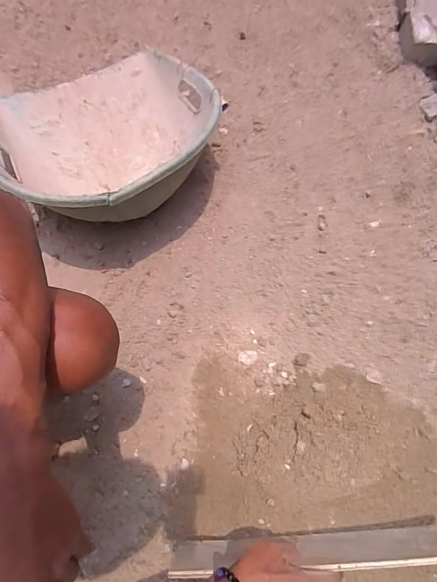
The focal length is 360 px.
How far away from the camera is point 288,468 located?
497 millimetres

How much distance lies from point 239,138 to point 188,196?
0.167 meters

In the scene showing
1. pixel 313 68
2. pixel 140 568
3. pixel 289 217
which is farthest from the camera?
pixel 313 68

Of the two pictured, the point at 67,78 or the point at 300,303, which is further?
the point at 67,78

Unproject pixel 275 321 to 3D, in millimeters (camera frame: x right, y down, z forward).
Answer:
(99, 64, 672)

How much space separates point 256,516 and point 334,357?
11.87 inches

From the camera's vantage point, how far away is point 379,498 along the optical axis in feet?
1.745

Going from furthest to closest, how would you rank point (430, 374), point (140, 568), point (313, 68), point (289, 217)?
point (313, 68) > point (289, 217) > point (430, 374) > point (140, 568)

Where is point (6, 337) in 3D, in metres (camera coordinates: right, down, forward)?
(-0.158, 0.037, 0.254)

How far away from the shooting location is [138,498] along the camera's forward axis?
1.796 ft

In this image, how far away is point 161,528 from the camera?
53.6 centimetres

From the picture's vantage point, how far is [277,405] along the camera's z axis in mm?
585

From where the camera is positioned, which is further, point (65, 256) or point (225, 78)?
point (225, 78)

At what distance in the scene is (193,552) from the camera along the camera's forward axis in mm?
444

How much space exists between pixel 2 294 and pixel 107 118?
23.82 inches

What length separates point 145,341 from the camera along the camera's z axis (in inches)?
25.03

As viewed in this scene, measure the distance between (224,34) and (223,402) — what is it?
0.805m

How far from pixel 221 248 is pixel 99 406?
367 millimetres

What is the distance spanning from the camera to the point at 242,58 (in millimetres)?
850

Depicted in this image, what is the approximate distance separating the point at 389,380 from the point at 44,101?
2.759 ft

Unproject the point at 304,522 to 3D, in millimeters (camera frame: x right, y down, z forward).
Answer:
(119, 338, 500)

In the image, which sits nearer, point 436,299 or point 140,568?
point 140,568

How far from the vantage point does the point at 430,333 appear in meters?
0.671
